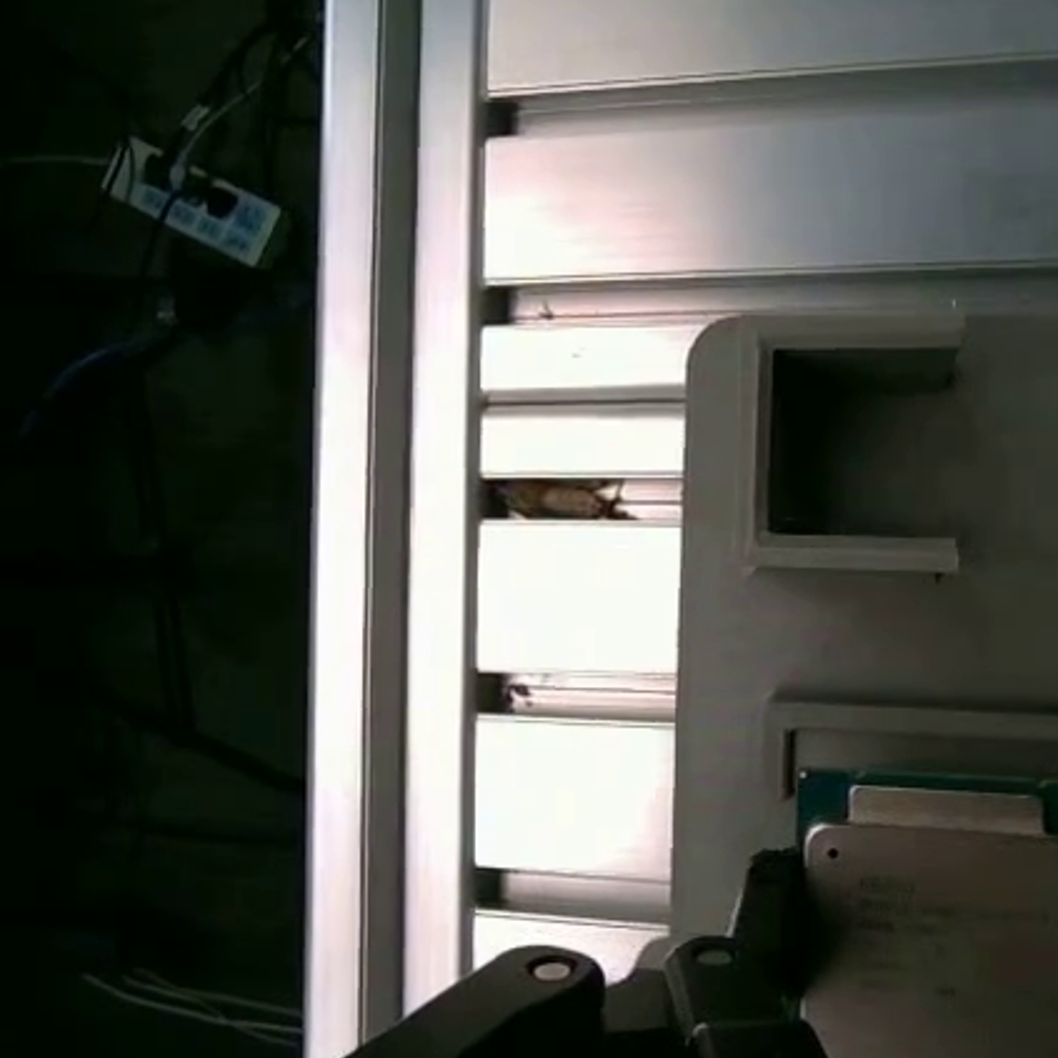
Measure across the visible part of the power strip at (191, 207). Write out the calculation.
Real span ≈ 7.0 cm
Edge pixels: (180, 231), (207, 175)
Span in the image = √((207 - 180)² + (231 - 175)²) = 62 px
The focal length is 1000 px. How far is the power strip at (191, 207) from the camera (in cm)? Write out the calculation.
Depth = focal length · real span / span in the image = 1000 · 7.0 / 62 = 112.9 cm
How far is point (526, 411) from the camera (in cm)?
20.2
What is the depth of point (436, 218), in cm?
20.4
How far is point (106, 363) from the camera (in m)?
1.167
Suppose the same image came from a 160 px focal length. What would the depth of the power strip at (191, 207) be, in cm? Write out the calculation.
Depth = focal length · real span / span in the image = 160 · 7.0 / 62 = 18.1 cm
